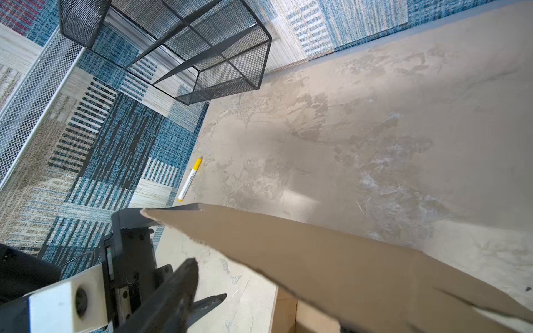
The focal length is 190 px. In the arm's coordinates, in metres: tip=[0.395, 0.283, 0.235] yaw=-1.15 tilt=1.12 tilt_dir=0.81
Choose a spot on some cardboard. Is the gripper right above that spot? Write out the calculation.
Cardboard: pixel (380, 302)
Spot straight below the gripper: (261, 271)
Offset right in the picture ≈ 0.041 m
Offset up in the picture ≈ -0.014 m
Picture right, in the arm's axes = (cos(yaw), sin(yaw)) = (cos(-1.15), sin(-1.15)) = (0.408, -0.913)
Picture up, in the arm's axes = (-sin(yaw), cos(yaw)) = (0.913, 0.408)
Move = offset right · picture right + offset up · picture up = 0.041 · (0.408, -0.913) + (-0.014) · (0.913, 0.408) = (0.004, -0.043) m
New position = tip + move = (0.395, 0.283) + (0.004, -0.043) = (0.399, 0.240) m
Length of the move = √(0.004² + (-0.043)²) = 0.043 m
Lined up (within 0.02 m)? 0.043 ≥ 0.02, so no
